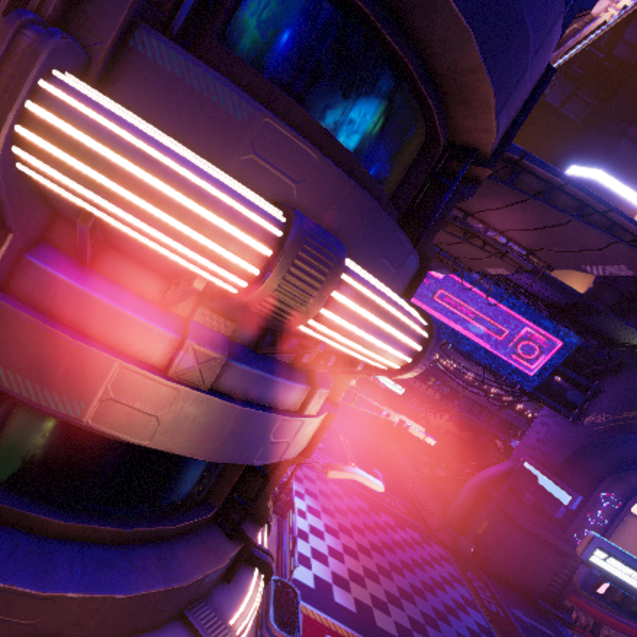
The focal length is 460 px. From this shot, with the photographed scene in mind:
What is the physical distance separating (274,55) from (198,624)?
643 centimetres

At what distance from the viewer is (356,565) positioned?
2056 cm

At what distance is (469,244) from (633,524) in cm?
2848

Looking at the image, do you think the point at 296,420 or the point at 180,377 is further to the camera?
the point at 296,420

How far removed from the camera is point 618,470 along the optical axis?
29.5 meters

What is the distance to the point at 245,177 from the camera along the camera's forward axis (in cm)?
374

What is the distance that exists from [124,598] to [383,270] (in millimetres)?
4365

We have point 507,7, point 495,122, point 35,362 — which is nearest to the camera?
point 35,362

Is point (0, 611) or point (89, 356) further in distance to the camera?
point (0, 611)

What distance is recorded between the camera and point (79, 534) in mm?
4640

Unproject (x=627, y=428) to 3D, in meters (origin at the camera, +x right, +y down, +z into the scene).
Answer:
(16.86, 6.10, 27.31)

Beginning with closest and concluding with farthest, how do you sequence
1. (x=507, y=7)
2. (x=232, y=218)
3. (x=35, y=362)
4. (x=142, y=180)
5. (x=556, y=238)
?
(x=142, y=180) < (x=232, y=218) < (x=35, y=362) < (x=507, y=7) < (x=556, y=238)

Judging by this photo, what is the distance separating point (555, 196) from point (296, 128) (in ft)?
20.0

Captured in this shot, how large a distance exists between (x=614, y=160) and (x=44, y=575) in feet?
205

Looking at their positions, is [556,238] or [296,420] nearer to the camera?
[296,420]

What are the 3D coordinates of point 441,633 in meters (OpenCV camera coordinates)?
(4.97, 12.98, 19.63)

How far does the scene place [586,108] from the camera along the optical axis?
76813 mm

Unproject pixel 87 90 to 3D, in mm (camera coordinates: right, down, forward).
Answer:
(-1505, -1477, 2888)

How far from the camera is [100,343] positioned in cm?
384

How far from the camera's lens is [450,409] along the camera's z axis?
53.3 meters

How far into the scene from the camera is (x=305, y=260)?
340cm

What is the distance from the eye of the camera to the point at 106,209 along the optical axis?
10.0 ft

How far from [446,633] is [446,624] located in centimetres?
72
